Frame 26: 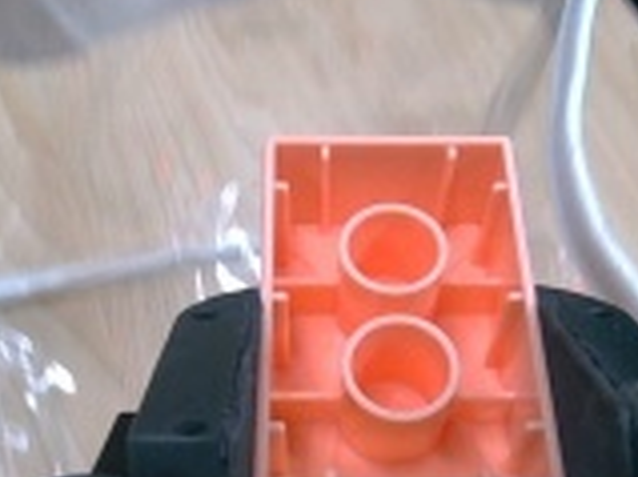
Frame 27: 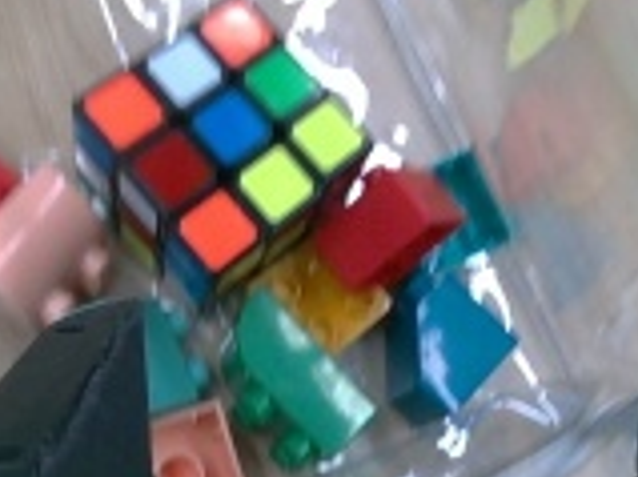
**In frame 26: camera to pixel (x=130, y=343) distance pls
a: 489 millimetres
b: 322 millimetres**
b

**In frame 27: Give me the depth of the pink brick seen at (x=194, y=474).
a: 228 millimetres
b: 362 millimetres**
a

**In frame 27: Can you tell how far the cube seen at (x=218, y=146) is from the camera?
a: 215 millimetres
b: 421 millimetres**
a

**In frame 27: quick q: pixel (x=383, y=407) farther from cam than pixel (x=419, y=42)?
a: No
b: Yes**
a

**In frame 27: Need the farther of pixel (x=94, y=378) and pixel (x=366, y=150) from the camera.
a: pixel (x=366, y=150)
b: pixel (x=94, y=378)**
a

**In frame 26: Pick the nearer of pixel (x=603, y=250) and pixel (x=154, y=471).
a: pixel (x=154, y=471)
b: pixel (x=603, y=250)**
a

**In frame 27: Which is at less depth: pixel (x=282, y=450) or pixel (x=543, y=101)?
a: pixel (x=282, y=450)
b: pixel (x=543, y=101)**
a

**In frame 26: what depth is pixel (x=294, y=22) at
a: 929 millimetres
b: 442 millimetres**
b

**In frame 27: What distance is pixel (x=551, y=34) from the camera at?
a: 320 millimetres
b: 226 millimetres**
a

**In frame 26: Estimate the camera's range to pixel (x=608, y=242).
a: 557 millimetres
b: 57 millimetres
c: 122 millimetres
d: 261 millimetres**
c

